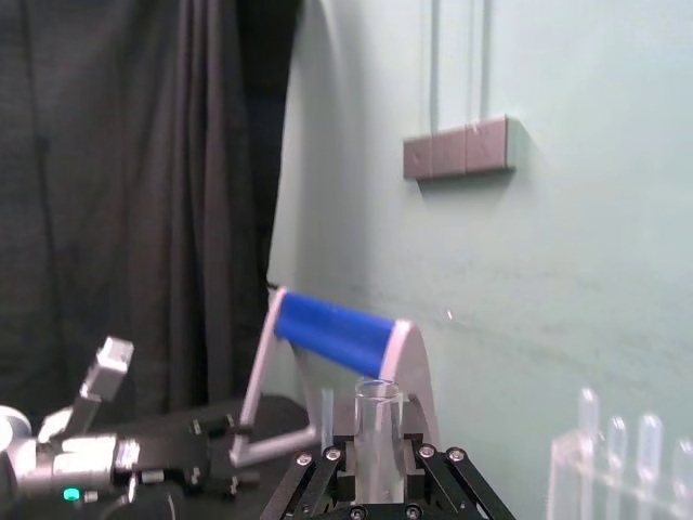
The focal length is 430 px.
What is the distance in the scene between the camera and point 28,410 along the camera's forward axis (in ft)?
3.686

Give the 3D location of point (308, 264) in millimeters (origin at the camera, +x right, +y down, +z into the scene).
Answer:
(-139, -6, 1388)

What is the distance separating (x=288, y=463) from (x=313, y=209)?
0.836 m

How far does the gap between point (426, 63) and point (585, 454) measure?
83.8 cm

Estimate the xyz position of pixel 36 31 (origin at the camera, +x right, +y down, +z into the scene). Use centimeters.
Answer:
(-78.5, -58.7, 105.8)

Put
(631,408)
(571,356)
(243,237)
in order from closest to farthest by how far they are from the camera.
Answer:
(631,408) → (571,356) → (243,237)

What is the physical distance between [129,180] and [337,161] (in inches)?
22.91

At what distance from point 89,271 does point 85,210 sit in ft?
0.539

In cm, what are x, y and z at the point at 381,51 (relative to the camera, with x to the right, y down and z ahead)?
(7.7, -53.8, 105.9)

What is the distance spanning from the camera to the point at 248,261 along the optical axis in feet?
3.493

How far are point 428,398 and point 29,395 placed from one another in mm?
1150

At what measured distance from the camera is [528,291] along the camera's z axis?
0.757m

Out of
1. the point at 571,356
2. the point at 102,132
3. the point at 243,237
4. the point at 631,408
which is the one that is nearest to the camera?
the point at 631,408

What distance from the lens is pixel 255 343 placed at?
1.075m

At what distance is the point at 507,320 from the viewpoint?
0.794 meters

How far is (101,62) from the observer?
44.18 inches

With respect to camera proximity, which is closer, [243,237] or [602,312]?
[602,312]

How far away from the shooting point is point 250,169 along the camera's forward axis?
1.072 metres

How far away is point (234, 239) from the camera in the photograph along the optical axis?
1.029 metres

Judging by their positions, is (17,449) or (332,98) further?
(332,98)

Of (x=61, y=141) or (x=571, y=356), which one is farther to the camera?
(x=61, y=141)

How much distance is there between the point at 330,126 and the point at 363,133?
6.46 inches

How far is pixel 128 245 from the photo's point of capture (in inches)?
46.77
